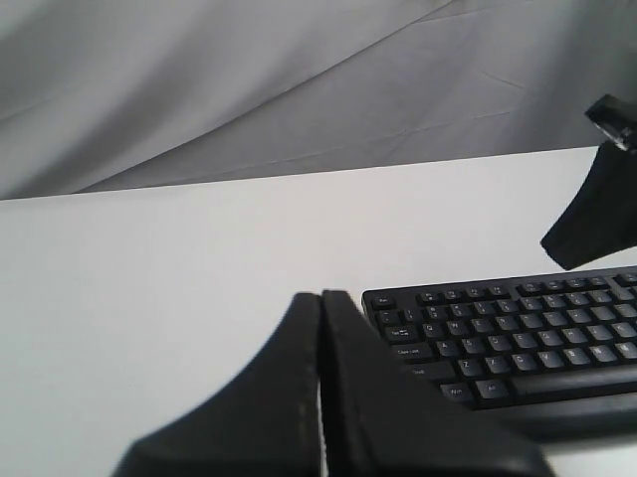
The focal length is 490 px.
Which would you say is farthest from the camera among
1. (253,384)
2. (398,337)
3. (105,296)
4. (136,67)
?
(136,67)

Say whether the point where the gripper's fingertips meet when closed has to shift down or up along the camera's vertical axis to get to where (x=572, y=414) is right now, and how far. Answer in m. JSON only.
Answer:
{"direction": "down", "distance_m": 0.094}

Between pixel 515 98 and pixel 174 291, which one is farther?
pixel 515 98

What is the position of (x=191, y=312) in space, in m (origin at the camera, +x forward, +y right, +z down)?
(0.428, -0.109, 0.084)

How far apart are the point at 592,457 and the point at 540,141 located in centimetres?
91.2

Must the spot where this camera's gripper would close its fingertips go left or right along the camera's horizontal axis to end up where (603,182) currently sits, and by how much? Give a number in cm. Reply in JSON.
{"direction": "right", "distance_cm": 14.8}

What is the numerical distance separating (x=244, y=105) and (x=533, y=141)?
2.110 ft

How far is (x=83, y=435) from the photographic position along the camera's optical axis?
1.075 ft

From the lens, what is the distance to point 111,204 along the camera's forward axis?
0.589 meters

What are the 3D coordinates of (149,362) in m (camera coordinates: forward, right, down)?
(0.380, -0.128, 0.112)

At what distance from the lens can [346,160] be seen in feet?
3.423

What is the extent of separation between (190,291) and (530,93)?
870mm

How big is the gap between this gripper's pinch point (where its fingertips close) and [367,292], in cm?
28.6

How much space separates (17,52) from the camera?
76.5 centimetres

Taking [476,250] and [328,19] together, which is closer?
[476,250]

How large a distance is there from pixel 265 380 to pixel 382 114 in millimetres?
971

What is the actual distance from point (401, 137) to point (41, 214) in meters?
0.706

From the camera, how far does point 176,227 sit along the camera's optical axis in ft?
1.789

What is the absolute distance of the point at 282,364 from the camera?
0.081 m

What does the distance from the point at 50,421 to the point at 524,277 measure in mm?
374

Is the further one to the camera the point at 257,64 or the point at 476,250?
the point at 257,64

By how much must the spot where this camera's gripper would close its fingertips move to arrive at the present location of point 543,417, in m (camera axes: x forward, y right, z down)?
(0.193, 0.142, 0.095)

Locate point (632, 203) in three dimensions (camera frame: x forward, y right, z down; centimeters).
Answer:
(24.9, 15.9, -0.7)

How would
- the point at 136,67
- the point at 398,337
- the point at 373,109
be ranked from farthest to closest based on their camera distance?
the point at 373,109
the point at 136,67
the point at 398,337

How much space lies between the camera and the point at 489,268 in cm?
47.0

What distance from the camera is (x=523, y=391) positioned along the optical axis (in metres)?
0.322

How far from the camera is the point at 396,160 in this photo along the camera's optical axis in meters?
1.072
